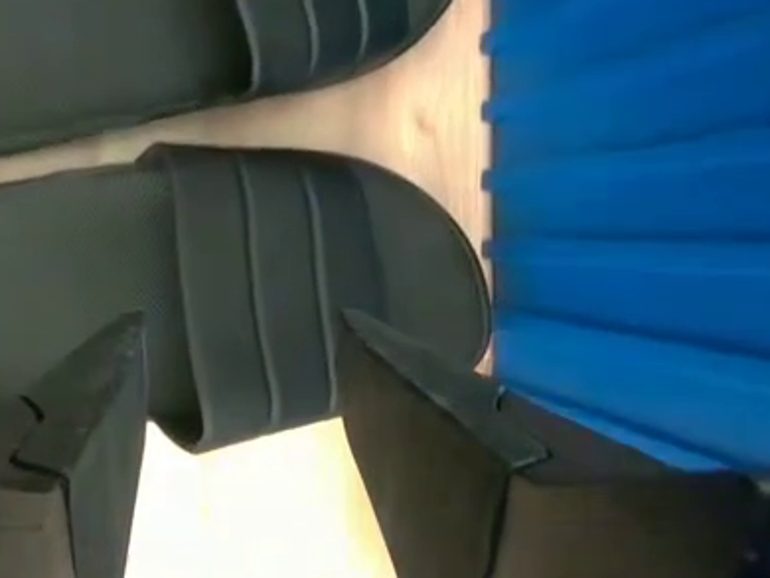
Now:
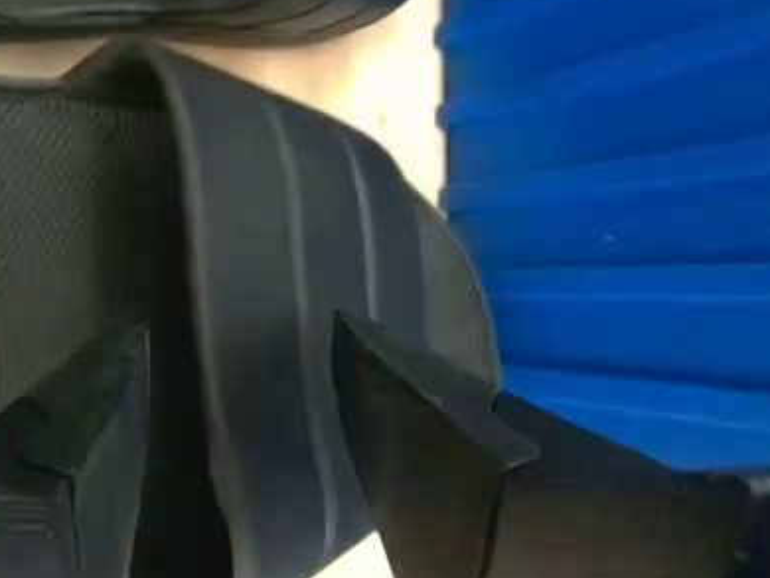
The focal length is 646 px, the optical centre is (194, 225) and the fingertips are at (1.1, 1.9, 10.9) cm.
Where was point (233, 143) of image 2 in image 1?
[212, 196]
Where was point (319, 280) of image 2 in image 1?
[271, 280]
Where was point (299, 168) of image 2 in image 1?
[257, 207]
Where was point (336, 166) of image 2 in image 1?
[301, 194]
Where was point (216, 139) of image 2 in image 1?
[198, 197]
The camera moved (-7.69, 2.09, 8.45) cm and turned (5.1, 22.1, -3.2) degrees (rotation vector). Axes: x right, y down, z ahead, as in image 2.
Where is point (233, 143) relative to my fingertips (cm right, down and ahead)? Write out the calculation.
Match in image 1: (212, 196)
Lens distortion: small
With the camera's turn undone = (212, 196) rotated by (-5.1, -22.1, 3.2) degrees = (-48, 248)
Parallax in x = -48 - 233 = -281 px
Pixels from centre = -48 - 194 = -242 px
Depth = (focal length * move right - pixels from centre * move ahead) / parallax = (646 * (-7.69) - (-242) * 8.45) / (-281) = (-4967.74 - (-2044.9)) / (-281) = -2922.84 / (-281) = 10.4 cm
Right of the camera = (x - centre x) * depth / focal length = (233 - 194) * 10.4 / 646 = 0.6 cm
Down from the camera = (y - centre y) * depth / focal length = (143 - 225) * 10.4 / 646 = -1.3 cm
From the fingertips = (right, down, depth) - fingertips = (0.6, -1.3, 10.4) - (1.1, 1.9, 10.9) = (-0.5, -3.2, -0.5) cm
If I closed now, would that point be between the fingertips? no
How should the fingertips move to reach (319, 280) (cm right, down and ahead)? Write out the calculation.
Match in image 1: (271, 280)
Lens distortion: small
With the camera's turn undone = (271, 280) rotated by (-5.1, -22.1, 3.2) degrees = (11, 339)
Parallax in x = 11 - 319 = -308 px
Pixels from centre = 11 - 194 = -183 px
Depth = (focal length * move right - pixels from centre * move ahead) / parallax = (646 * (-7.69) - (-183) * 8.45) / (-308) = (-4967.74 - (-1546.35)) / (-308) = -3421.39 / (-308) = 11.1 cm
Right of the camera = (x - centre x) * depth / focal length = (319 - 194) * 11.1 / 646 = 2.1 cm
Down from the camera = (y - centre y) * depth / focal length = (280 - 225) * 11.1 / 646 = 0.9 cm
From the fingertips = (right, down, depth) - fingertips = (2.1, 0.9, 11.1) - (1.1, 1.9, 10.9) = (1.0, -1.0, 0.2) cm
If I closed now, would that point be between the fingertips? yes
